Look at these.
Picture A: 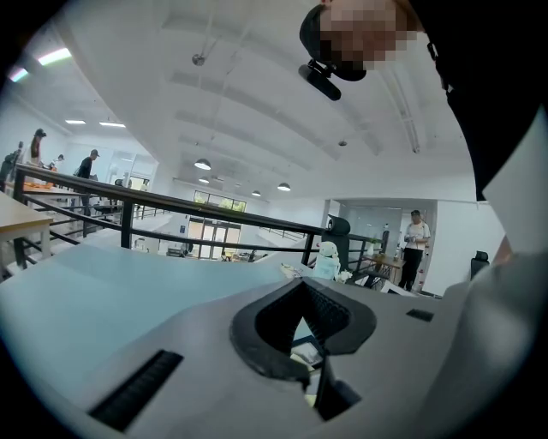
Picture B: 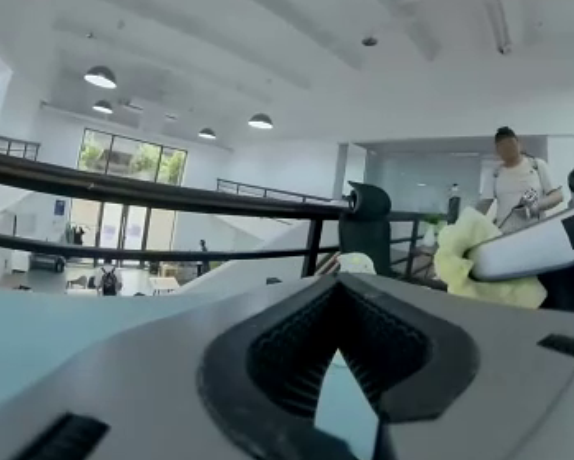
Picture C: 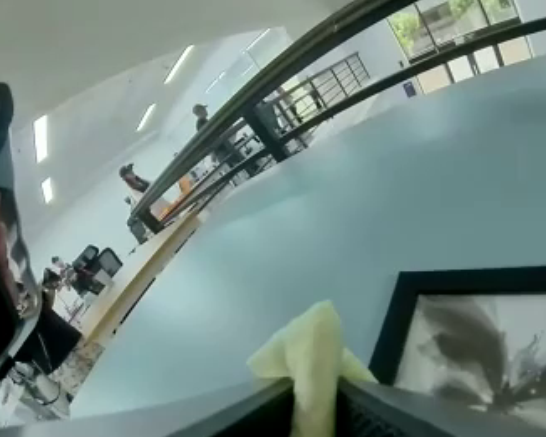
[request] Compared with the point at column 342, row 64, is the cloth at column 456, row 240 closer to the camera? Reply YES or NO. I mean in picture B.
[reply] YES
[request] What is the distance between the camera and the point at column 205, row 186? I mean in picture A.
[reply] 682 cm
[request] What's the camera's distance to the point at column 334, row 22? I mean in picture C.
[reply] 60 cm
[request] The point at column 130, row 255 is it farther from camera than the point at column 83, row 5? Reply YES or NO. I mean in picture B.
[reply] NO
